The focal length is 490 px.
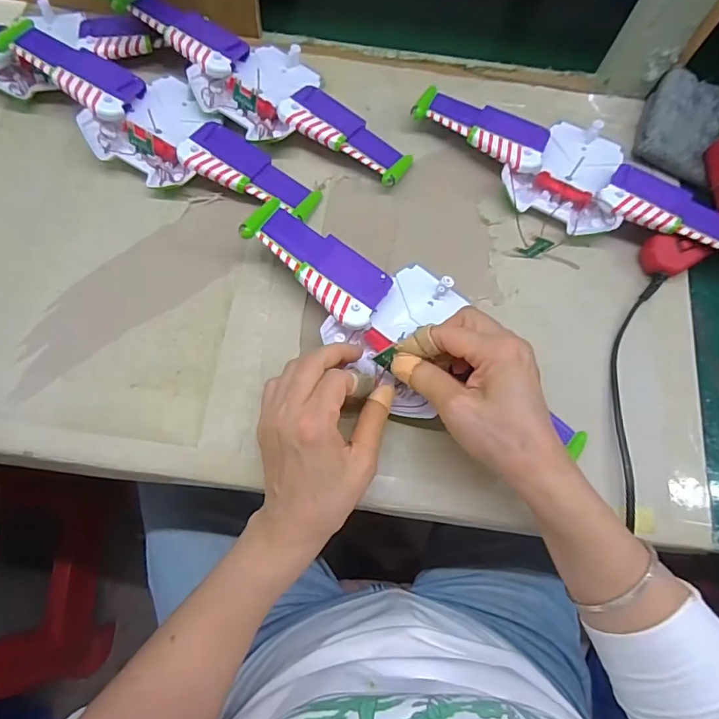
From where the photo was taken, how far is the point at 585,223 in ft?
1.395

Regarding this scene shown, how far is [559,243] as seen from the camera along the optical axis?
1.387ft

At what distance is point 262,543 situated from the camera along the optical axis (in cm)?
30.0

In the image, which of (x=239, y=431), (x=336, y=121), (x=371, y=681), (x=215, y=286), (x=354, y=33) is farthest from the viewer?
(x=354, y=33)

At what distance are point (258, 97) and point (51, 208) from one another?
204mm

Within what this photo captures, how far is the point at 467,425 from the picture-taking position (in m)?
0.294

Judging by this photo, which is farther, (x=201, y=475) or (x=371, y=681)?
(x=201, y=475)

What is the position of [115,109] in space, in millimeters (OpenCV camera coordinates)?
(-208, -212, 402)

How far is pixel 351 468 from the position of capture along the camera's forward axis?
1.007 ft

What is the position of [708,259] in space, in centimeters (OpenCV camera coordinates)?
(29.6, -8.5, 43.1)

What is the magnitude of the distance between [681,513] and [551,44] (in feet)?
2.635

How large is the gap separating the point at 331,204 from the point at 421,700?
36.0cm

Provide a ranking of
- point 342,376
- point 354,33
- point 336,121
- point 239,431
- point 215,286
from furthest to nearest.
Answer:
1. point 354,33
2. point 336,121
3. point 215,286
4. point 239,431
5. point 342,376

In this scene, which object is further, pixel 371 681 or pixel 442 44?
pixel 442 44

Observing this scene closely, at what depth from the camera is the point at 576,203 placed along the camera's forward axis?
1.405 feet

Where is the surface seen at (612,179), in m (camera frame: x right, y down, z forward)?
(0.214, -0.154, 0.427)

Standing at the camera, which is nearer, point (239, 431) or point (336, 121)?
point (239, 431)

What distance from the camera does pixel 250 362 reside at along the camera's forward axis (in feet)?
1.207

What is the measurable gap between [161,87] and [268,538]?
0.400 meters

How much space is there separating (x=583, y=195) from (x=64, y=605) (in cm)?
92.3

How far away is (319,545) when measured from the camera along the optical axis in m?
0.306

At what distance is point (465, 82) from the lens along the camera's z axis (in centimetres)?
48.0

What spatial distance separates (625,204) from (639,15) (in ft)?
0.562
